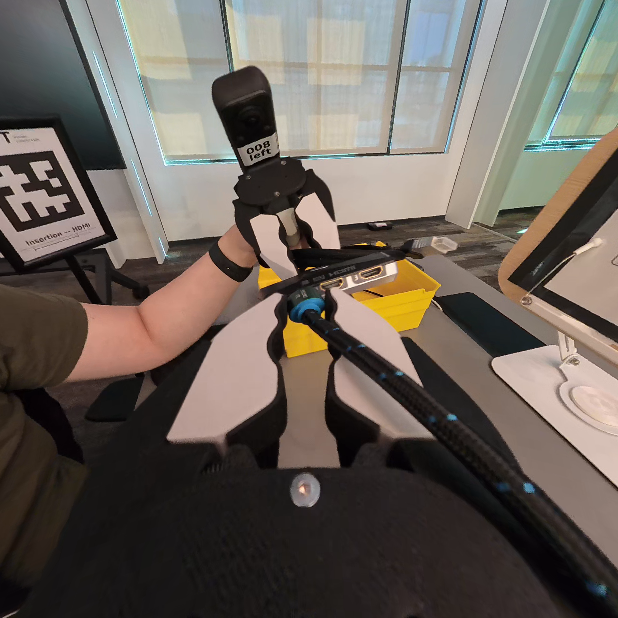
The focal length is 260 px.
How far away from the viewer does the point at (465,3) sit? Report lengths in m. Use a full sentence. In camera coordinates, the point at (465,3) has a depth of 2.302m.
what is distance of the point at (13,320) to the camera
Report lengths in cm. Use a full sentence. The point at (13,320) is at a depth of 26.9cm.
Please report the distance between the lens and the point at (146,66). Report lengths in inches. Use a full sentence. Seen from the camera, the point at (146,66) lies at a depth of 78.8in.
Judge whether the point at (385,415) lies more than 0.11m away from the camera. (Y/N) N
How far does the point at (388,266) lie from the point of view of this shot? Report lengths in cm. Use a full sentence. In camera coordinates, the point at (388,266) has a depth of 16.9cm.
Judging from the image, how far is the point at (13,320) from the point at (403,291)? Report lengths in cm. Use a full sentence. The point at (13,320) and the point at (403,291) are 57.3cm apart.
